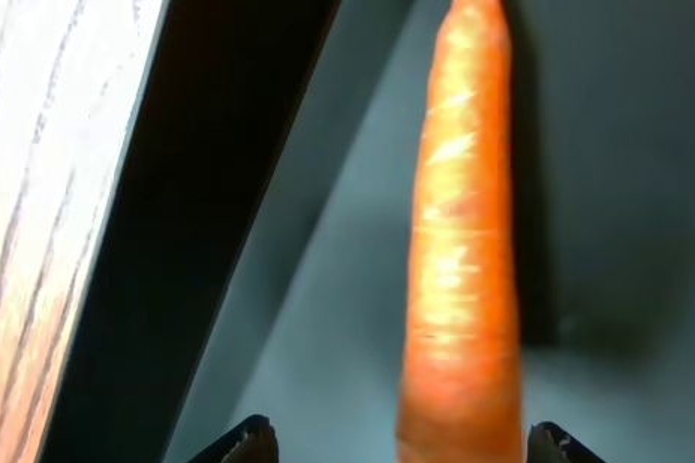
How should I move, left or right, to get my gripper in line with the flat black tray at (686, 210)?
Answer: Right.
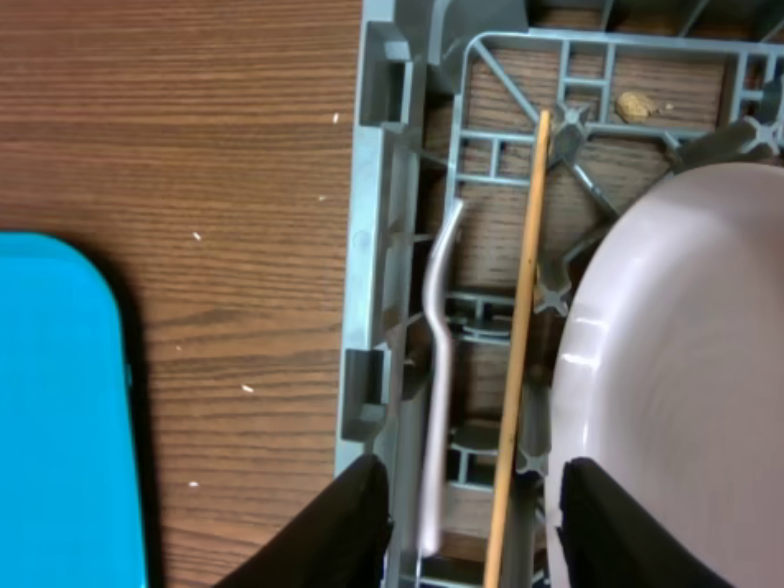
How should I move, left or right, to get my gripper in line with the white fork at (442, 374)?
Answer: Left.
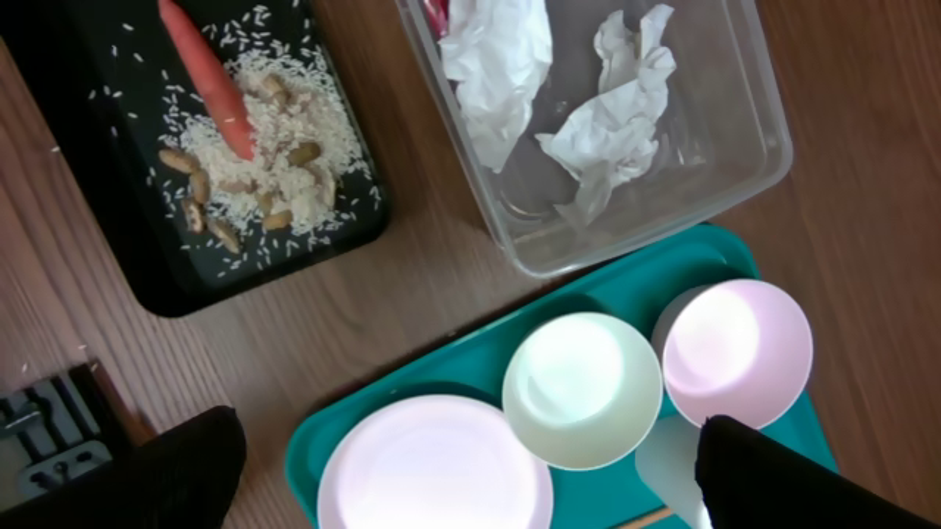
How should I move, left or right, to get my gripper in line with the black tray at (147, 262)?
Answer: Left.
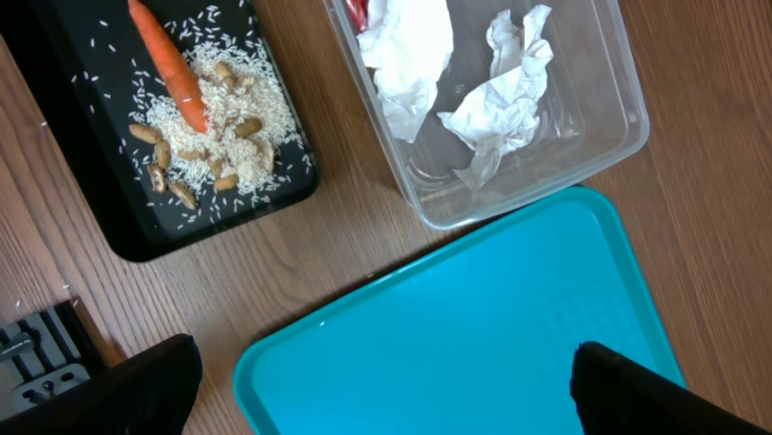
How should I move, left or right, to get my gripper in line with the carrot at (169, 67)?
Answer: Left.
